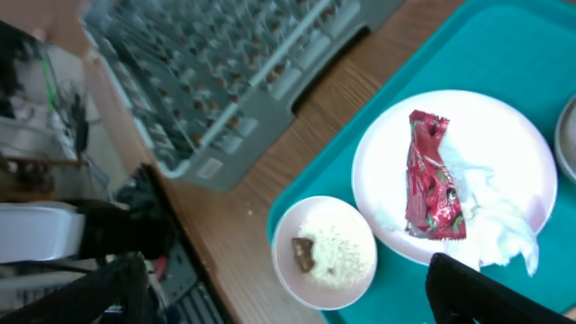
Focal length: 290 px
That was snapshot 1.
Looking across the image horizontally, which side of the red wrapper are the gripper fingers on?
Left.
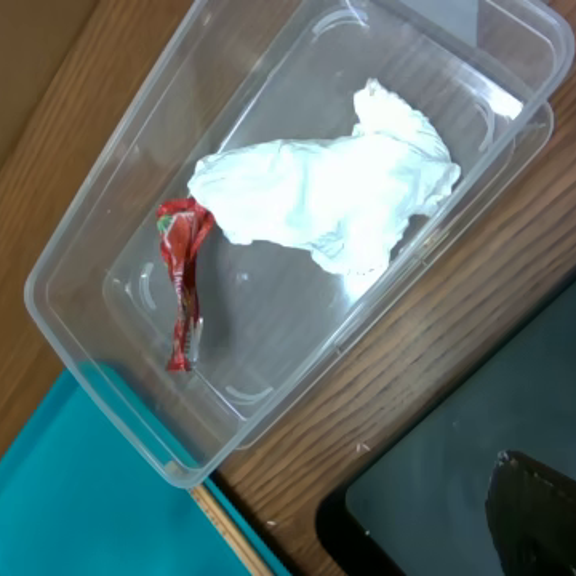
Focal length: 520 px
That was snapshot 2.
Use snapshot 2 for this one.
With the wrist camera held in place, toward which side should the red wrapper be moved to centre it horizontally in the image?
Right.
